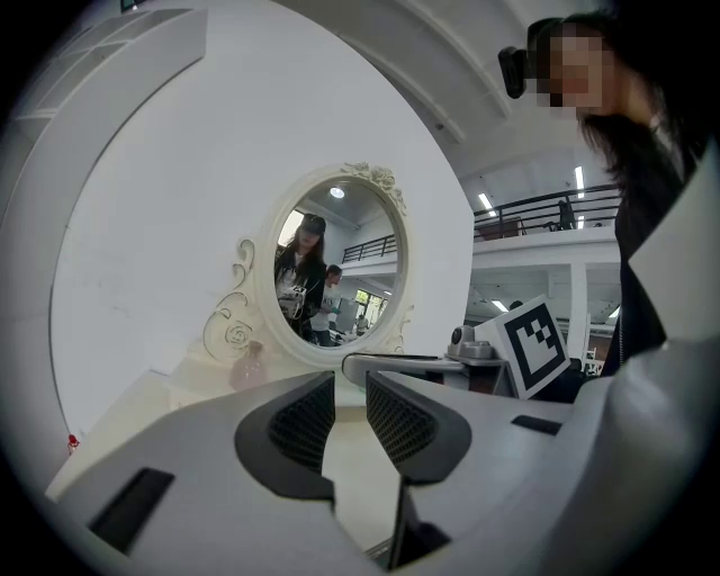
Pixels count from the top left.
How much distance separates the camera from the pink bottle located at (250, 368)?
Its depth is about 35.2 cm.
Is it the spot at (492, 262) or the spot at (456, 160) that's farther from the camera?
I'd go with the spot at (456, 160).
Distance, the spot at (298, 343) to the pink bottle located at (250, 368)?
Best guess: 13.8 cm.
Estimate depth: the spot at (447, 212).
83.6 cm from the camera.
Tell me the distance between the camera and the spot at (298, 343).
42.1 cm from the camera.
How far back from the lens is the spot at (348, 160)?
Around 48.6 cm.
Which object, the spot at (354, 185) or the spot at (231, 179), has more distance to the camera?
The farther one is the spot at (354, 185).
